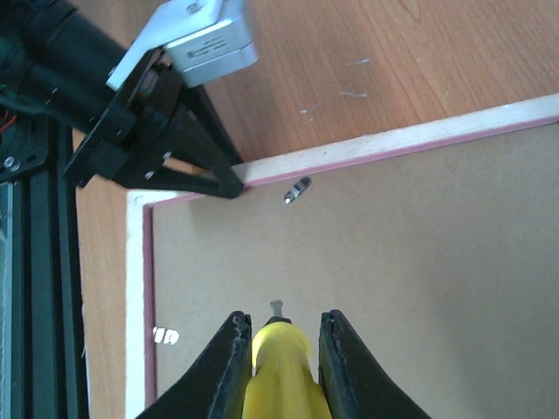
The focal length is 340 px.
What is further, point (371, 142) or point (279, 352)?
point (371, 142)

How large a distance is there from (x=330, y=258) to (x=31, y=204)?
0.903ft

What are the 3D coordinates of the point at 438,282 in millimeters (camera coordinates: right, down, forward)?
(99, 46, 211)

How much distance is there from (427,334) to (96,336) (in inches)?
9.37

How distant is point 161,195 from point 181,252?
5.0cm

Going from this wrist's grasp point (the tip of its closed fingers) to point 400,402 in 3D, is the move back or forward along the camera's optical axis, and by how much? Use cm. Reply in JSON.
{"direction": "back", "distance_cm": 4.4}

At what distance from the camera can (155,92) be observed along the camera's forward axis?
0.600ft

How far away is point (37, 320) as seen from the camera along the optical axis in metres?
0.27

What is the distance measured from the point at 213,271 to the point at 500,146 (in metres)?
0.21

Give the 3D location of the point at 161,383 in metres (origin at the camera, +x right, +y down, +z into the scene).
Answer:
(-0.083, 0.124, 0.238)

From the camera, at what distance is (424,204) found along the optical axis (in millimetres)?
226

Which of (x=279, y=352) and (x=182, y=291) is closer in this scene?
(x=279, y=352)

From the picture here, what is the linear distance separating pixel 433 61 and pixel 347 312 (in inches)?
7.78

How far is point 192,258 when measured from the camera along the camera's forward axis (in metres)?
0.26

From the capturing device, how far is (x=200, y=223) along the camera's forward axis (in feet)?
0.86

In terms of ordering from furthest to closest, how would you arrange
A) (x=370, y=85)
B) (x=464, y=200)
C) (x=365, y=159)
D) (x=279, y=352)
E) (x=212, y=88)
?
(x=212, y=88) → (x=370, y=85) → (x=365, y=159) → (x=464, y=200) → (x=279, y=352)

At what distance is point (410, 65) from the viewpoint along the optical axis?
262mm

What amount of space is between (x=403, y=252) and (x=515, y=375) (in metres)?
0.09

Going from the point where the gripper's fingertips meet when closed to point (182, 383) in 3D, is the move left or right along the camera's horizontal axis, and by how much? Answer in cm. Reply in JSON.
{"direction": "left", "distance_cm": 1.8}

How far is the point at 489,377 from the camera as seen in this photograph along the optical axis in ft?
0.63

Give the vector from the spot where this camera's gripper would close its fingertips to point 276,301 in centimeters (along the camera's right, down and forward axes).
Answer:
(-0.3, 3.0, 13.2)

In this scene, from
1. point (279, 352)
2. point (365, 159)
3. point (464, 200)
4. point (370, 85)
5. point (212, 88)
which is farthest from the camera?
point (212, 88)

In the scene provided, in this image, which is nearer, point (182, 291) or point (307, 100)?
point (182, 291)

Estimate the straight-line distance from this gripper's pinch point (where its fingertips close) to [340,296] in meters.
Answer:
0.14

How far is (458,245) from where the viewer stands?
0.703 ft

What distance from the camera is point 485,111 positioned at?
233 mm

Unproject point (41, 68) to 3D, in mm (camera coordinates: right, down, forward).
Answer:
(-120, -70, 170)
